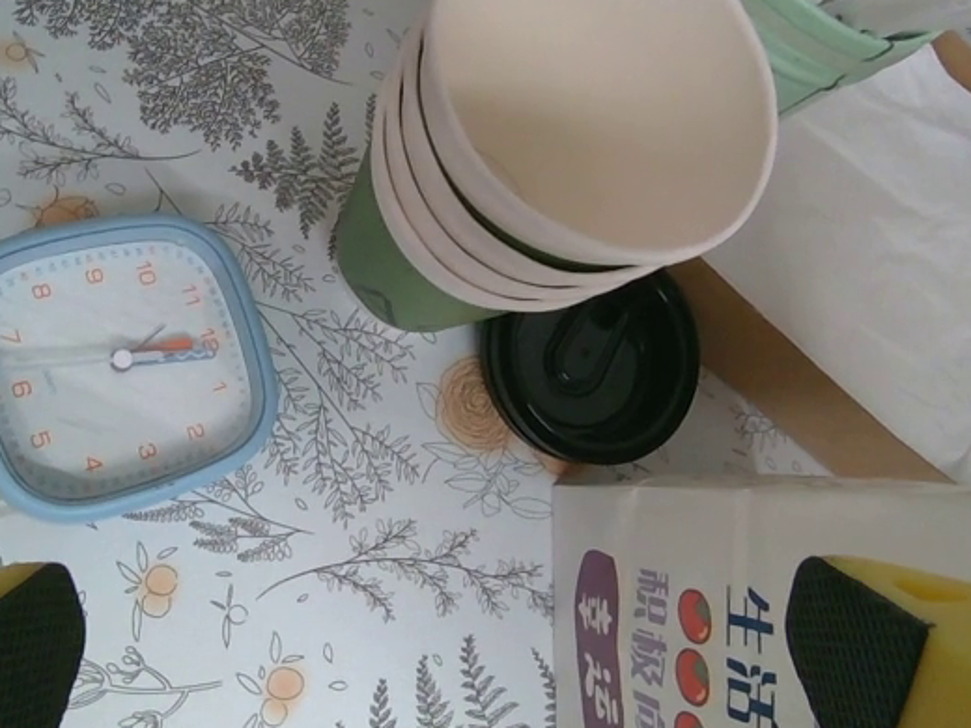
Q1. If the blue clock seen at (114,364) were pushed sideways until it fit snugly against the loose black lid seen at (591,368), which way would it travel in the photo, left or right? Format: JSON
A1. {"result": "right"}

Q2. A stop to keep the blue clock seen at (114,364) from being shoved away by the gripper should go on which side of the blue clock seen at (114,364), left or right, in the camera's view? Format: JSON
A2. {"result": "left"}

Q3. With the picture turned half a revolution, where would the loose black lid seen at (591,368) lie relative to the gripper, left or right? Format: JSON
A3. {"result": "left"}

